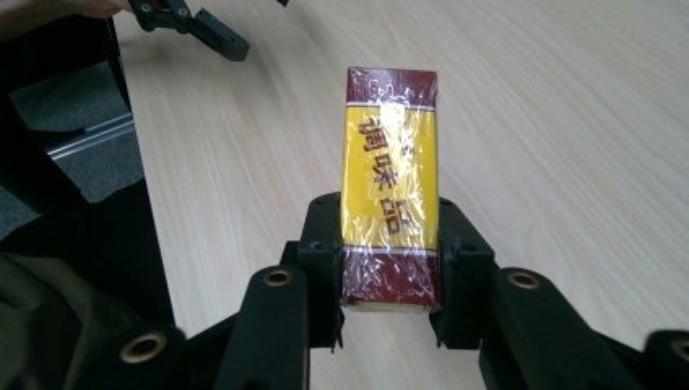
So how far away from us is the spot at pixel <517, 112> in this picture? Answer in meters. Around 0.29 m.
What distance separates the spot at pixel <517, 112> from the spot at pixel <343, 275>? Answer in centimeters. I get 27 cm.
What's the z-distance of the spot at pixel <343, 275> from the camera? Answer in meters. Roughly 0.08 m.
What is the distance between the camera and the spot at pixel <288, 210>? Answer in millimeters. Roughly 273 mm from the viewpoint.
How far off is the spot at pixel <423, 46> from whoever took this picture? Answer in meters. Close to 0.33 m.
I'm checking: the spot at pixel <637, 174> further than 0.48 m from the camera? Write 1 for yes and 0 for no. 0
